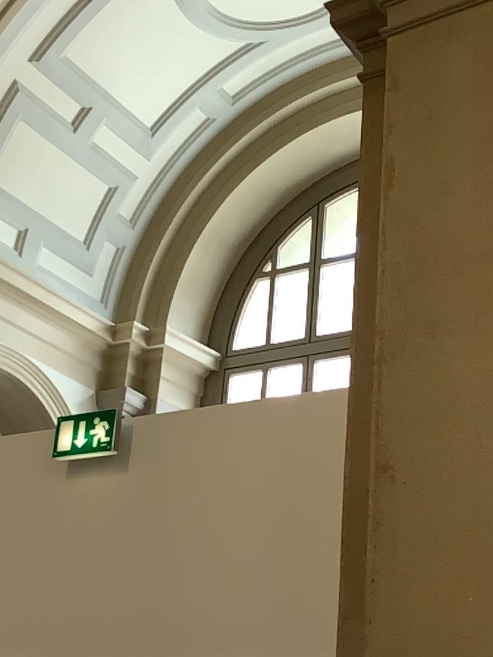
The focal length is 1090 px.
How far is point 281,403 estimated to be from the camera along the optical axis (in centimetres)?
461

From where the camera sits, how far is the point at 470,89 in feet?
11.2

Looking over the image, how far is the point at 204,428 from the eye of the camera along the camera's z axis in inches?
189

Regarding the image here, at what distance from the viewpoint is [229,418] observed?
474 centimetres

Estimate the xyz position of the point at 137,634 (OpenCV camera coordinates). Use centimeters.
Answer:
(-46, 128, 455)

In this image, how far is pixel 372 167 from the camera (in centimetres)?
354

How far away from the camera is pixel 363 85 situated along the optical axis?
145 inches

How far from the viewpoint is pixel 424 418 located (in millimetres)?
3091

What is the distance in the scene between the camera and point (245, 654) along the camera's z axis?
13.9 feet

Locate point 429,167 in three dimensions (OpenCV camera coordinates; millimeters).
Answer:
(570, -501, 3418)

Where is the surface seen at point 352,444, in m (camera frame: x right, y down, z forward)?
(0.31, 0.34, 3.20)

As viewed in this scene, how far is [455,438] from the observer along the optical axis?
301 cm
